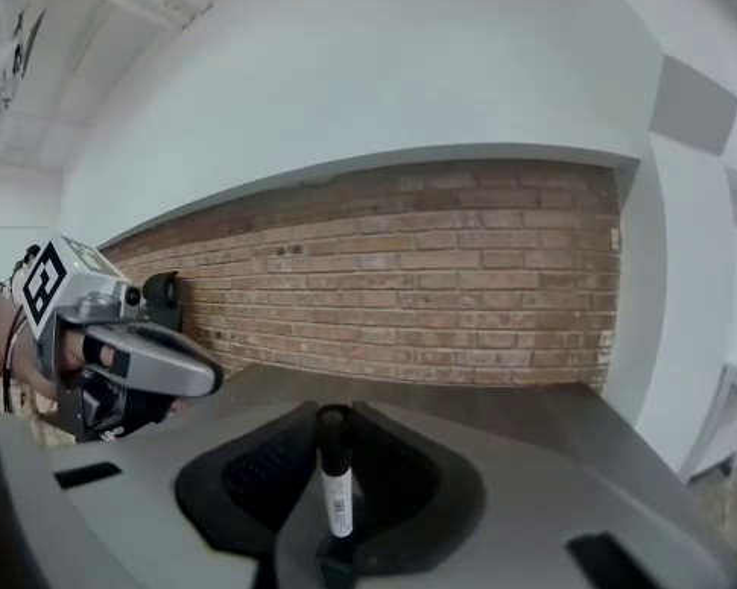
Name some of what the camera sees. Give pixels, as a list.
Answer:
- marker [332,474]

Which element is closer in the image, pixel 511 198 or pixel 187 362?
pixel 187 362

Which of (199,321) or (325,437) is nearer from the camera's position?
(325,437)

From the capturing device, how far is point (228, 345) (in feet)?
2.984

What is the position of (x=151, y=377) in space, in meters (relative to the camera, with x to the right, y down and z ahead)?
(-0.149, 0.060, 0.112)

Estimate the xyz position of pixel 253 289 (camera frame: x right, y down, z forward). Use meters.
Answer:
(-0.457, -0.021, 0.838)

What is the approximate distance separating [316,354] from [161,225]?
1.165 metres

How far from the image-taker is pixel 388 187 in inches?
26.47

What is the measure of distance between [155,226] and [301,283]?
1084mm

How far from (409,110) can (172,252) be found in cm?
127.0

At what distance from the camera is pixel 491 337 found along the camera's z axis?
0.657 metres

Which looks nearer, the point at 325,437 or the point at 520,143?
the point at 325,437

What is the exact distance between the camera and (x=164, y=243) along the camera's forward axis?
0.966m

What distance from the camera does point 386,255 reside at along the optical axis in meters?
0.701

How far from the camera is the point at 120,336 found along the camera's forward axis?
4.34 inches

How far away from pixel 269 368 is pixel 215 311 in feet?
1.291

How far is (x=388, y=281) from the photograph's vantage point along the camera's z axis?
71.0cm

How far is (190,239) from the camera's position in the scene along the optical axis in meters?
0.904
